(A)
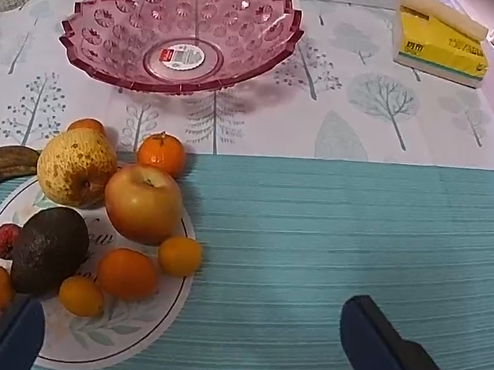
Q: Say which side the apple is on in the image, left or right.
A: Left
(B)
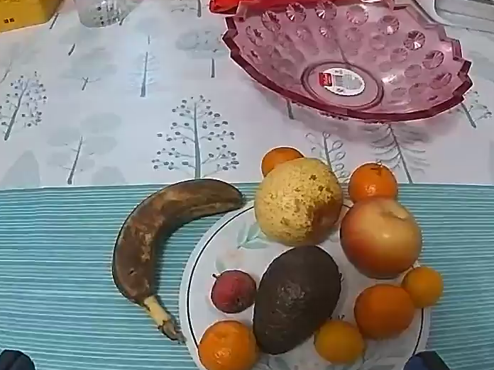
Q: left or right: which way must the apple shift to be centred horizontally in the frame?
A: Left
